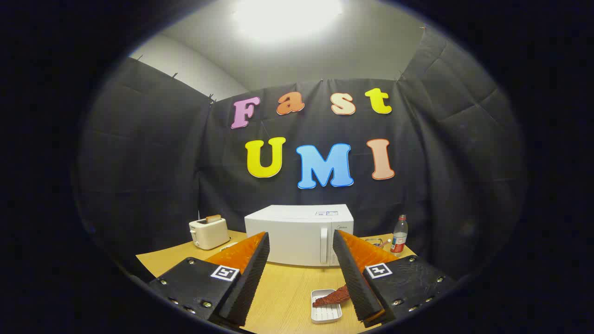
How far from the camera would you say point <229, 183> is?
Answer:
The depth is 101.7 cm.
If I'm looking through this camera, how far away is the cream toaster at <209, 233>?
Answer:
It's 59.5 cm away.
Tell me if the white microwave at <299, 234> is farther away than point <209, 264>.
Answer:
Yes
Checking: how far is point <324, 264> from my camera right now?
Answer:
Around 45.1 cm.
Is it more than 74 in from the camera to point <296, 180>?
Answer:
No
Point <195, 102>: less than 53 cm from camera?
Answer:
No
